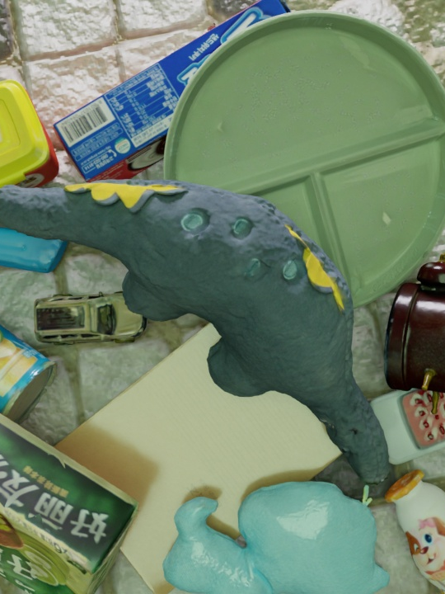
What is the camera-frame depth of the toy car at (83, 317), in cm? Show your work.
Opposite edges: (34, 323), (146, 320)
True span across the view ≈ 9.0 cm
Apparent span = √((146 - 34)² + (323 - 320)²) = 112 px
Focal length ≈ 760 px
Distance from the camera = focal length × true span / apparent span = 760 × 9.0 / 112 = 61.1 cm
